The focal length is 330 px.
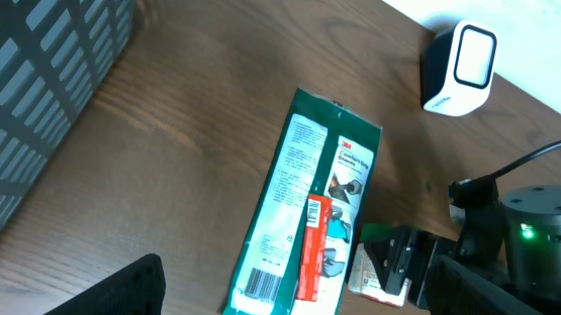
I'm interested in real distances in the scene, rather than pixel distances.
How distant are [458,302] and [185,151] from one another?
0.344 meters

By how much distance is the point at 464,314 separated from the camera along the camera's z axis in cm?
7.6

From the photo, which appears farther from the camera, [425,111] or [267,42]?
[425,111]

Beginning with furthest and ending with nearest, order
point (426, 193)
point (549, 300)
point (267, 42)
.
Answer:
point (426, 193) > point (267, 42) > point (549, 300)

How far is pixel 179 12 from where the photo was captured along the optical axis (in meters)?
0.412

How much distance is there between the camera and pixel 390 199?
1.515ft

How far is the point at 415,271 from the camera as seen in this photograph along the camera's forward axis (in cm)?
30.0

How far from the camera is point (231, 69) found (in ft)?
1.380

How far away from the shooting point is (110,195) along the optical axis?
34.9cm

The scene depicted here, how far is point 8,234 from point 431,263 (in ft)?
1.286

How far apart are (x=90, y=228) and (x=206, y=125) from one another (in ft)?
0.534

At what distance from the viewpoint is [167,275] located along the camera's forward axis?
352mm

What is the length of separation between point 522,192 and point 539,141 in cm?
47.4

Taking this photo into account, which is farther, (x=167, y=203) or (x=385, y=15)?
(x=385, y=15)

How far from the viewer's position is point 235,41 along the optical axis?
0.429 meters

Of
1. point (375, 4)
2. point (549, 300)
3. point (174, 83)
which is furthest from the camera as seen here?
point (375, 4)

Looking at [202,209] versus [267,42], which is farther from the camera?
[267,42]

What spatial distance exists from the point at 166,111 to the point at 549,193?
1.209 feet

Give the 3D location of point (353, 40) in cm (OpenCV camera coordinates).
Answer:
(11.1, -17.7, 49.3)

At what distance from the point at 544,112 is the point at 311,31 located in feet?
1.641

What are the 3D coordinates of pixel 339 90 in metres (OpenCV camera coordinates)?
(0.084, -0.096, 0.468)

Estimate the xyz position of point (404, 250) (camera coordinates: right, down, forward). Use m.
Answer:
(0.117, 0.088, 0.305)

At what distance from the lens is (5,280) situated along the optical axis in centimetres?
30.9
